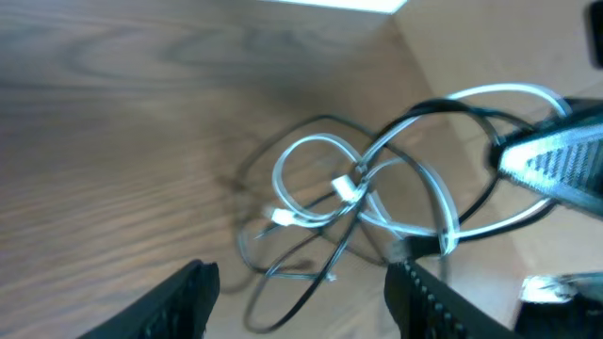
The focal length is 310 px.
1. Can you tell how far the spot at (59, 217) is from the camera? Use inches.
roughly 10.4 in
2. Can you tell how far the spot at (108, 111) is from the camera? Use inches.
roughly 12.6 in
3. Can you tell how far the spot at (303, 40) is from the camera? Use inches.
roughly 22.4 in
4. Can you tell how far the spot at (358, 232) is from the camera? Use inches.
roughly 18.9 in
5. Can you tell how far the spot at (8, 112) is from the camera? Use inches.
roughly 10.6 in
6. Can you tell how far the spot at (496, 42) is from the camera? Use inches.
roughly 28.4 in
